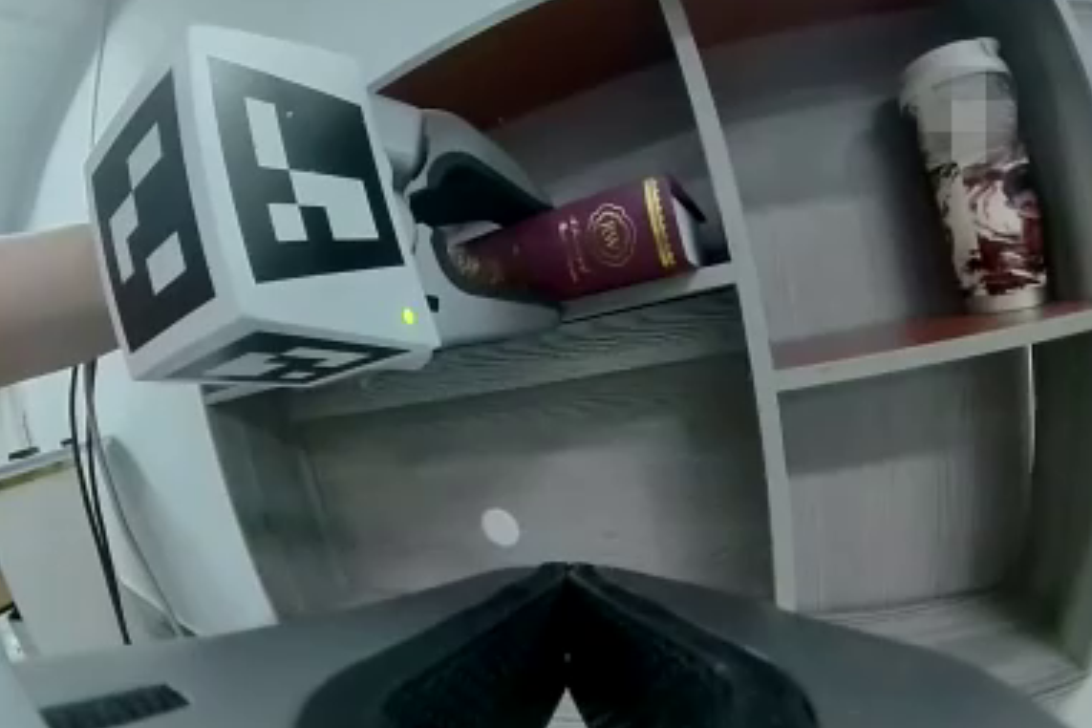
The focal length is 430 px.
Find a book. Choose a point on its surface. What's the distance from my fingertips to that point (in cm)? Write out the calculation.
Where the fingertips would meet: pixel (553, 554), depth ~ 10.7 cm
Book: pixel (631, 233), depth ~ 19.4 cm
Ahead = object depth - fingertip depth = 19.4 - 10.7 = 8.7 cm
Right of the fingertips ~ 3.1 cm
Down from the fingertips ~ -10.7 cm
Straight-line distance = sqrt(ahead**2 + right**2 + down**2) = sqrt(8.7**2 + 3.1**2 + (-10.7)**2) = 14.1 cm
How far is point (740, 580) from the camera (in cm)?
37.5
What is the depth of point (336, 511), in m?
0.55
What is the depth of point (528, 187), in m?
0.22
